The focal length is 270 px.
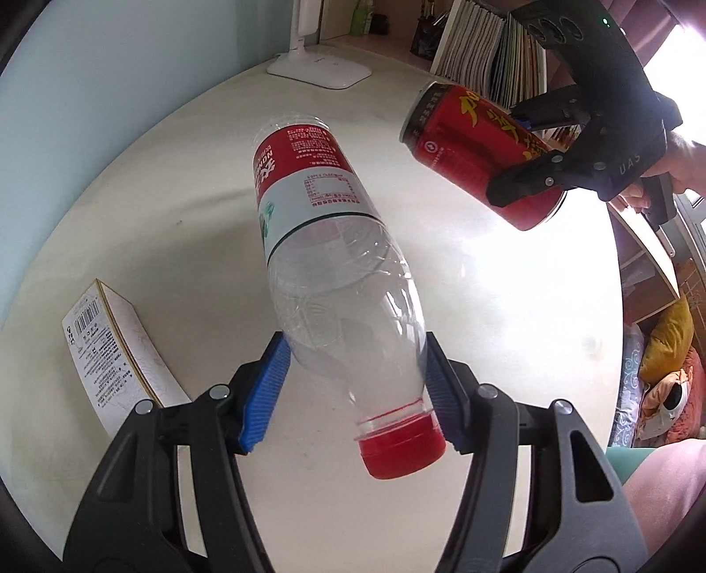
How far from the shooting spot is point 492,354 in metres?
0.184

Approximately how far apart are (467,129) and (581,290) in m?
0.243

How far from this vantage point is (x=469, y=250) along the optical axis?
224 millimetres

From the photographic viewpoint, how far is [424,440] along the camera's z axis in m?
0.078

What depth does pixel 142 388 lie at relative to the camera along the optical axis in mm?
99

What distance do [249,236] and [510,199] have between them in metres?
0.183

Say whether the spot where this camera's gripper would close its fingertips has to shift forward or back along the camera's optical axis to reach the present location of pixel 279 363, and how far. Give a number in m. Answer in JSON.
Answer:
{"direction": "back", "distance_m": 0.031}

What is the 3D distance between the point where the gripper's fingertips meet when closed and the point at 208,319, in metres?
0.105

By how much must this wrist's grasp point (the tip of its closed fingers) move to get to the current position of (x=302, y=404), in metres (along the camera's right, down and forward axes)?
(-0.032, 0.044, 0.022)

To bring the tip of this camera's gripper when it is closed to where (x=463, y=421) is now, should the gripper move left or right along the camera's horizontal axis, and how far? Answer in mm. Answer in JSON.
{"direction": "right", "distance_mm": 32}

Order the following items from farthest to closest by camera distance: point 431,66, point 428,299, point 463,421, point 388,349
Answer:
point 431,66 → point 428,299 → point 388,349 → point 463,421

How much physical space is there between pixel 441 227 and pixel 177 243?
224 mm

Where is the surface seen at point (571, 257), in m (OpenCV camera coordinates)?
(0.263, -0.024, 0.250)

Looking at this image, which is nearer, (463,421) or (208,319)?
(463,421)

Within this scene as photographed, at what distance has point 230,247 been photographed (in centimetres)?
19.2

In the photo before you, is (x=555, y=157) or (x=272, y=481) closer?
(x=555, y=157)

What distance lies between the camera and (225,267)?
0.184m

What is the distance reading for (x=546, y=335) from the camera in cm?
19.9

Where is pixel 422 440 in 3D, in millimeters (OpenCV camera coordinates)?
(23, 55, 78)

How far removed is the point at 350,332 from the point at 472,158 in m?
0.122

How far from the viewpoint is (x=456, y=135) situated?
0.134 meters

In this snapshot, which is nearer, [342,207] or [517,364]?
[342,207]

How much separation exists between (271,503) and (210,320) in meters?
0.129

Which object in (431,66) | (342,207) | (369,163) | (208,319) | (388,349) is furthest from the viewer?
(431,66)

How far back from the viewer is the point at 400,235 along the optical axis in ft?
0.715

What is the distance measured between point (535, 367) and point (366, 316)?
0.620 ft

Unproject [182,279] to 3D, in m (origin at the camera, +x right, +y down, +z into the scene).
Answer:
(-0.128, 0.002, 0.174)
